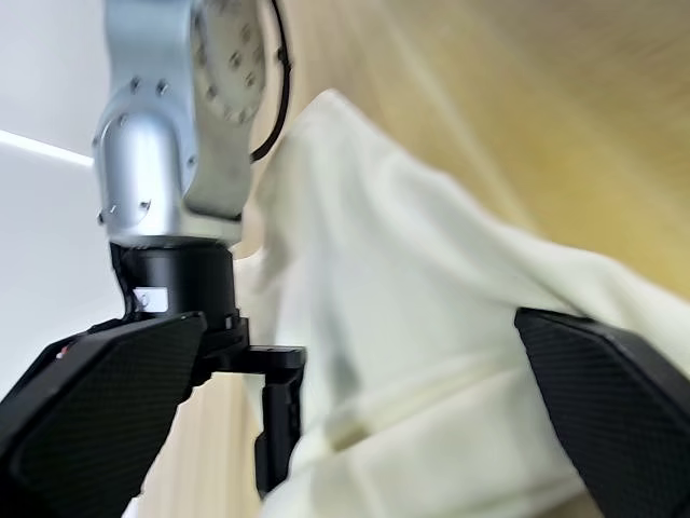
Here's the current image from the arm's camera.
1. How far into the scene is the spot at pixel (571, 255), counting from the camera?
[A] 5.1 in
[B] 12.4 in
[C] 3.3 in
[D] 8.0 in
[C] 3.3 in
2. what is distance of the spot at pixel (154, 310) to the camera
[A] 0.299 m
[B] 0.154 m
[B] 0.154 m
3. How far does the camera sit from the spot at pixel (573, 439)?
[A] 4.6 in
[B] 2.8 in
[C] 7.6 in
[B] 2.8 in
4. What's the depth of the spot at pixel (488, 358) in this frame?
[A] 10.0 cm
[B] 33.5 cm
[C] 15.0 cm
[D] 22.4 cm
[A] 10.0 cm
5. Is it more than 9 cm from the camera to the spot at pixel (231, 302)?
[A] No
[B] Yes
[B] Yes
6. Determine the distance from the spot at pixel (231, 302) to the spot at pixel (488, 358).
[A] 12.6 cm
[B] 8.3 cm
[A] 12.6 cm
